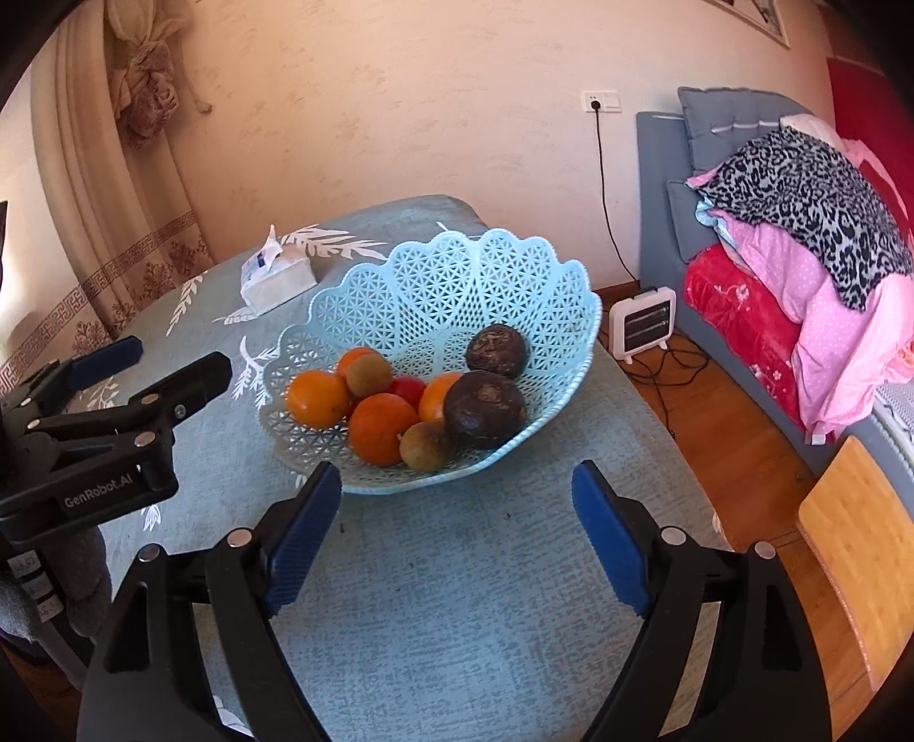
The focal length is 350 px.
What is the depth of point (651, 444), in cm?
16.7
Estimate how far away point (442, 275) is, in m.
0.28
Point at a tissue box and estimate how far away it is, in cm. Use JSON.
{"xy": [277, 271], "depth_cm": 37.6}
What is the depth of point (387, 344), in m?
0.28
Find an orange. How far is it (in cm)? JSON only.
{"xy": [382, 418], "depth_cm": 17.5}
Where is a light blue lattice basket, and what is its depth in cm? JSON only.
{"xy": [417, 307], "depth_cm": 28.5}
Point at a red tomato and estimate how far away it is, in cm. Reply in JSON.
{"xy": [407, 387], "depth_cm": 20.7}
